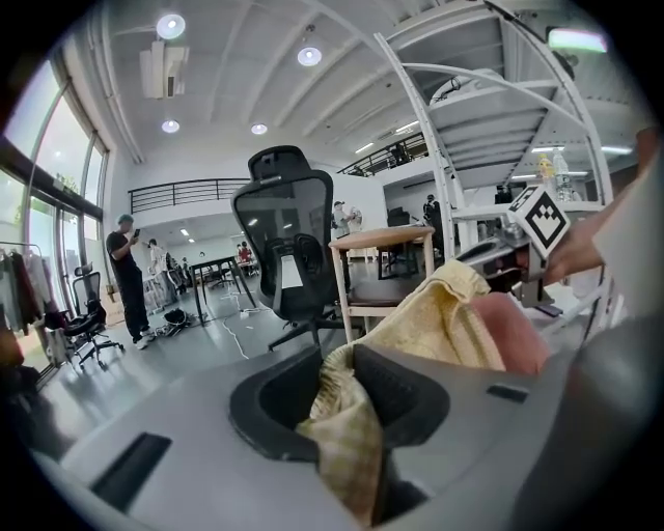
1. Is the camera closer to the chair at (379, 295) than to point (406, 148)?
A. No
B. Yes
B
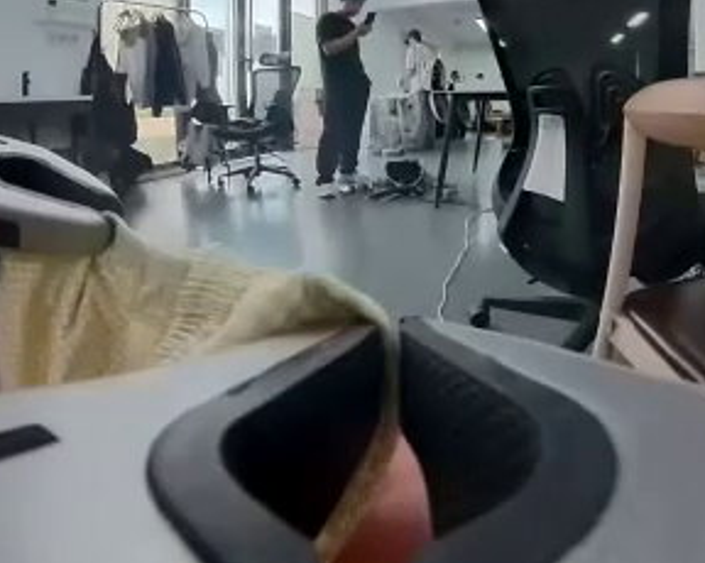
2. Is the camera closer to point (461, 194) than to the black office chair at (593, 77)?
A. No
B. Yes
A
